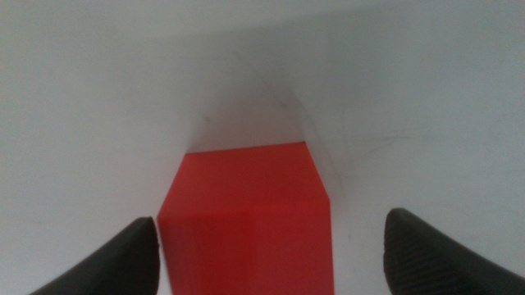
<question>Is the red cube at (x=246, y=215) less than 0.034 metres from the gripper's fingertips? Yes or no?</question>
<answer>Yes</answer>
